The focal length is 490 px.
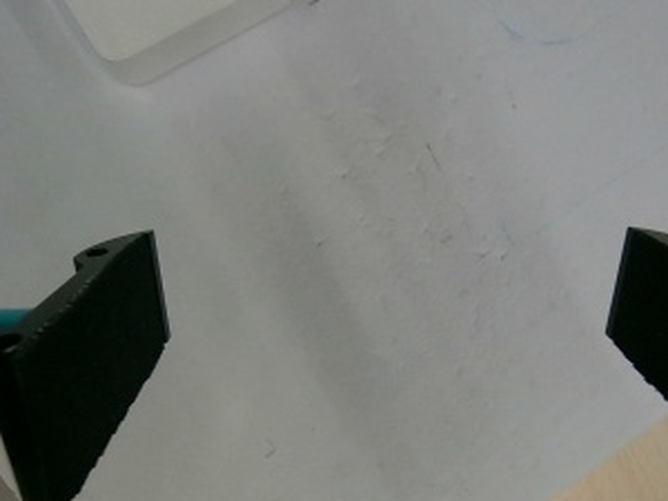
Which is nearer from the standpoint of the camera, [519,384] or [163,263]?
[163,263]

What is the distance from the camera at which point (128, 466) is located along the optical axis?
0.698 feet

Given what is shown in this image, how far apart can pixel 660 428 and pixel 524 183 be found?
0.530 ft

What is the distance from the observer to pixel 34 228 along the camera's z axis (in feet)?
0.673

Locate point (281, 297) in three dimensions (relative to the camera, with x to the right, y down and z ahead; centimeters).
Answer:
(-2.4, 2.1, 22.1)

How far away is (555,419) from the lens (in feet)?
0.794

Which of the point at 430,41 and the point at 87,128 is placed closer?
the point at 87,128

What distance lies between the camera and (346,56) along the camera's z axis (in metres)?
0.223

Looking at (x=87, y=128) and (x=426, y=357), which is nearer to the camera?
(x=87, y=128)

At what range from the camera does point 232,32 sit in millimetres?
209

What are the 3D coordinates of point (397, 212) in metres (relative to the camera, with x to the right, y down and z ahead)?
(0.030, -0.018, 0.228)

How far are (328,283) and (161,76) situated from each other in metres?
0.118

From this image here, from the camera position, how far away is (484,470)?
23.7 cm

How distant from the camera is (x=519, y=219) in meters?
0.237

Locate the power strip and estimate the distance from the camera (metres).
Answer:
(168, 21), 0.184 metres

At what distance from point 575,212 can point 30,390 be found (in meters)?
0.243

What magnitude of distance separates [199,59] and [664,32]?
0.768 ft

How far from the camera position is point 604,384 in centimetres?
24.5
